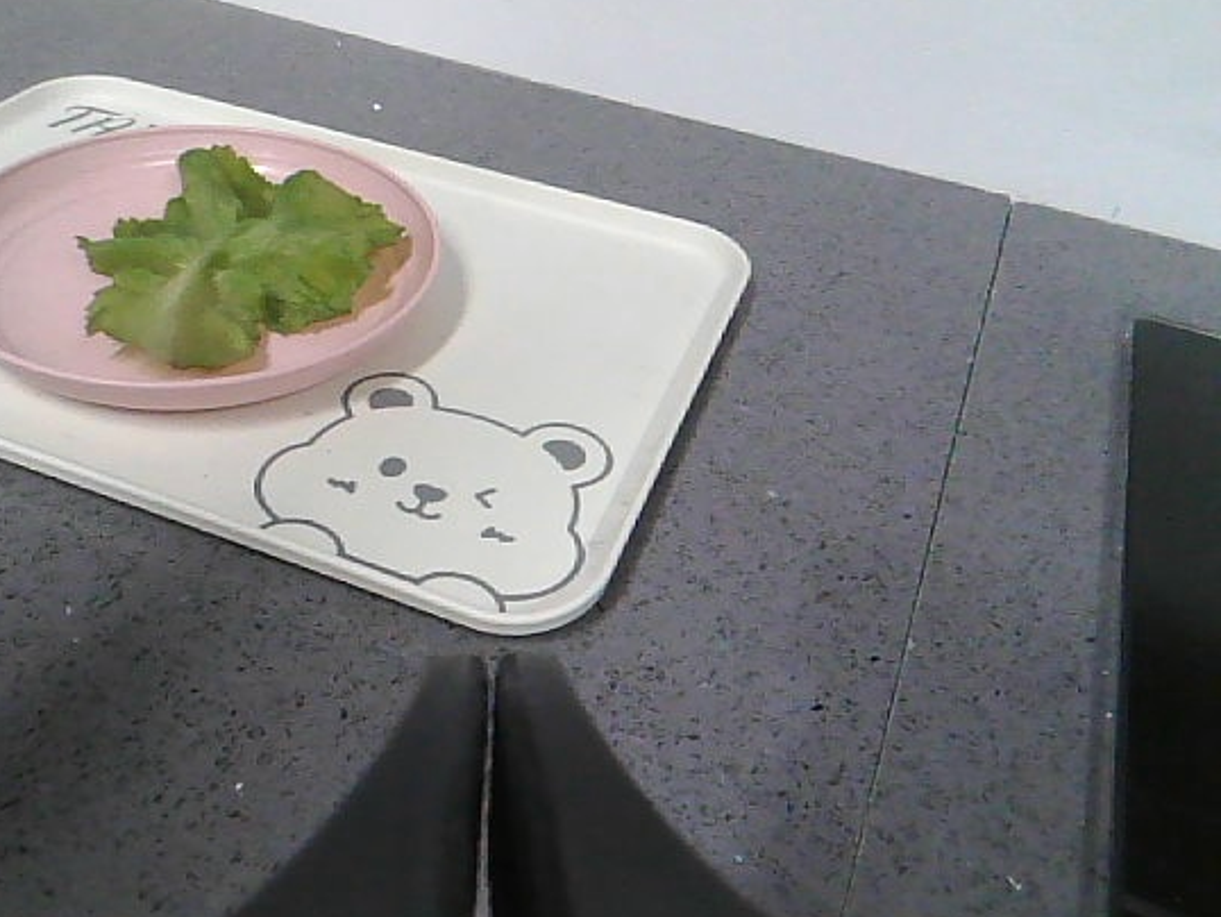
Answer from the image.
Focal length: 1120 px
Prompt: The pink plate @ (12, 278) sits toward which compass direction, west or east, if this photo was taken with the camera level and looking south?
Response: East.

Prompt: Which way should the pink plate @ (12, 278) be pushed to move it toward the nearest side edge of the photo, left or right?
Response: Left.

